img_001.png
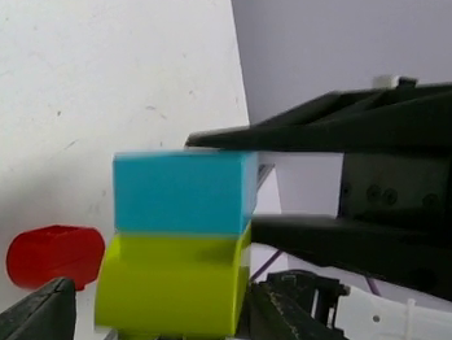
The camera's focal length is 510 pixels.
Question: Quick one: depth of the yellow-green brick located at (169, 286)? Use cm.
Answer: The yellow-green brick located at (169, 286) sits about 11.6 centimetres away.

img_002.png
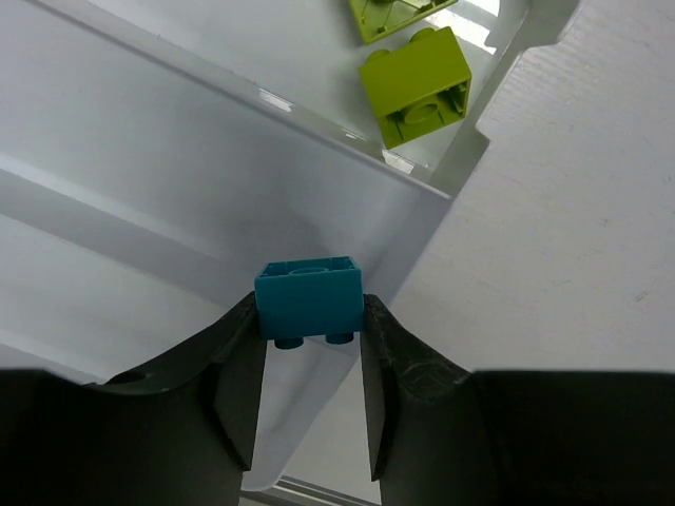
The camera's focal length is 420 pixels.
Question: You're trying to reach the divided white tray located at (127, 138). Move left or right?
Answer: The answer is left.

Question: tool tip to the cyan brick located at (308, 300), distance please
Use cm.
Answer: 2.4 centimetres from the fingertips.

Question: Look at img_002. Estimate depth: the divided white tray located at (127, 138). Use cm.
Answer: Somewhere near 17.3 centimetres.

